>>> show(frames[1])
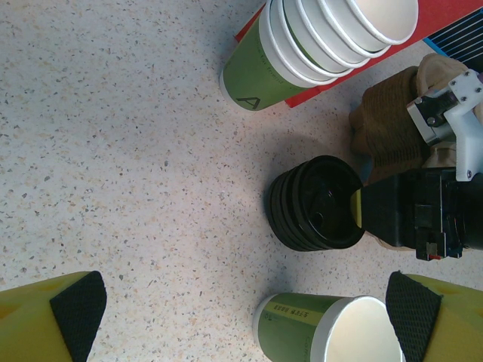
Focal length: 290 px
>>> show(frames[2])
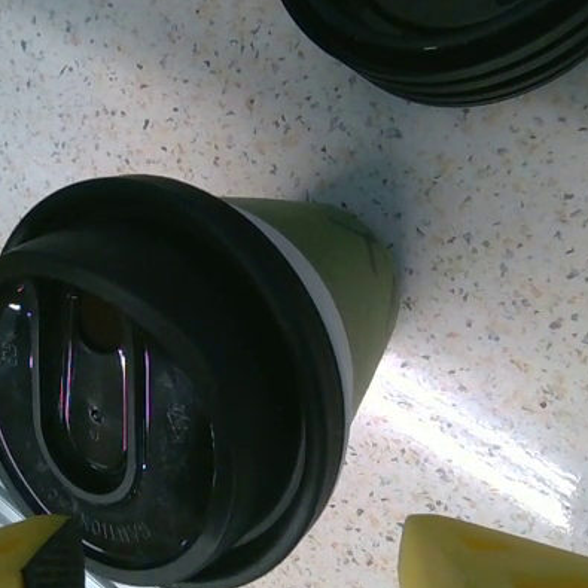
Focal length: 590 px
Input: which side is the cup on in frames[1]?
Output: Right.
